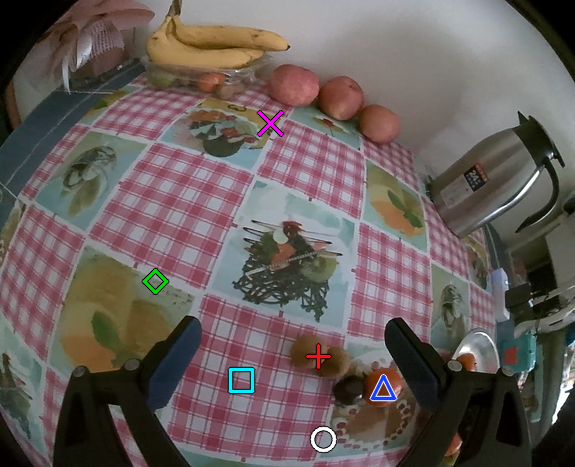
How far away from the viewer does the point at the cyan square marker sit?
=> About 13.9 centimeters
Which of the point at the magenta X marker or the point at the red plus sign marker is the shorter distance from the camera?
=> The point at the red plus sign marker
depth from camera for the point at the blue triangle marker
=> About 14.3 centimeters
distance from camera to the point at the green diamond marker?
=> About 14.3 centimeters
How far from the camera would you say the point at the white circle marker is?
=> About 13.6 centimeters
